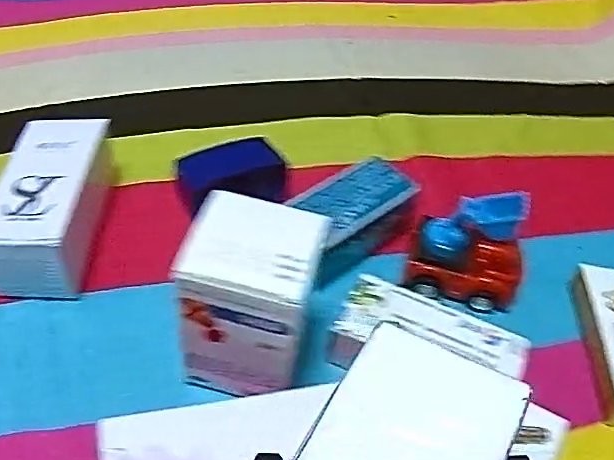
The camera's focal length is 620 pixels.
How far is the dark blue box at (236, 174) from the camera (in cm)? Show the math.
Real size ≈ 5.1 cm
Opposite edges: (176, 186), (286, 166)
Size in the image = √((286 − 176)² + (186 − 166)²) = 112 px
Distance = focal length × real size ÷ size in the image = 620 × 5.1 ÷ 112 = 28.2 cm
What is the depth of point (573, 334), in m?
0.280
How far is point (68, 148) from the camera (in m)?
0.244
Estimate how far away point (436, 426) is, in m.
0.109
